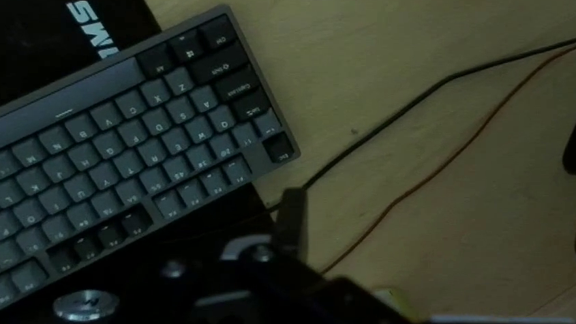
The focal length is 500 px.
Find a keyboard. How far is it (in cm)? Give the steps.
Position in the image: (84, 166)
Edges: (31, 93), (111, 252)
Apparent span = sqrt((111 - 31)^2 + (252 - 93)^2) = 178 px
Actual span ≈ 12.7 cm
Depth = focal length * actual span / apparent span = 500 * 12.7 / 178 = 35.7 cm
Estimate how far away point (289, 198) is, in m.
0.153
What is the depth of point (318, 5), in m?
0.402
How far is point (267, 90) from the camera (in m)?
0.391
